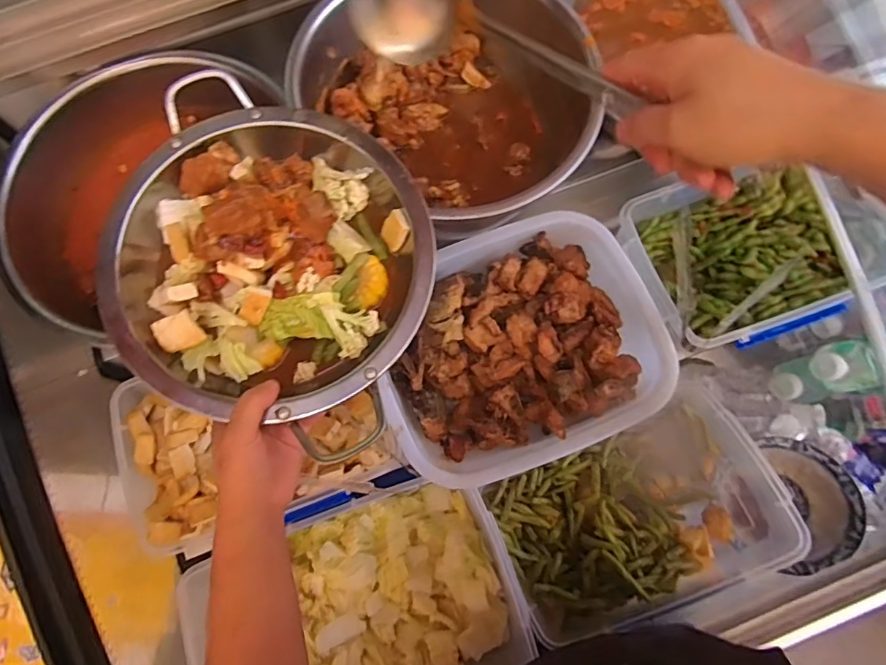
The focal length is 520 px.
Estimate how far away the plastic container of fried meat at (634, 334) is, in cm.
64.2
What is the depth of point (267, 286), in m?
0.404
